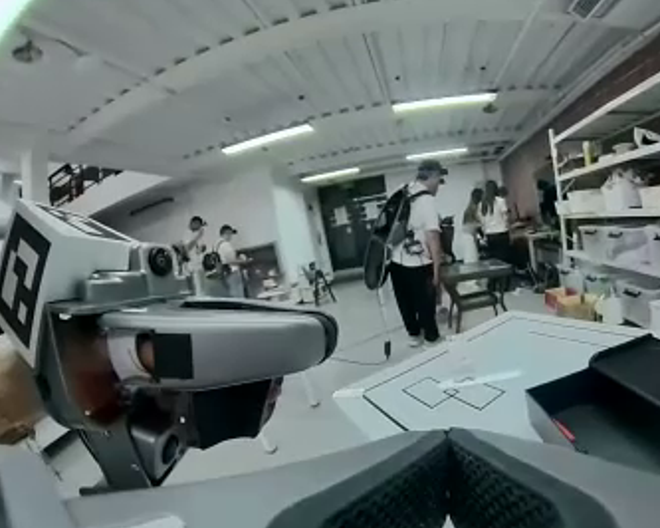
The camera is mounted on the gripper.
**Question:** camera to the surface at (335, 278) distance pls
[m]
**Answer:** 6.05

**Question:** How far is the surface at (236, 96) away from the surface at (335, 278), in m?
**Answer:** 3.66

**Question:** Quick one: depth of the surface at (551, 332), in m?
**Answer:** 0.58

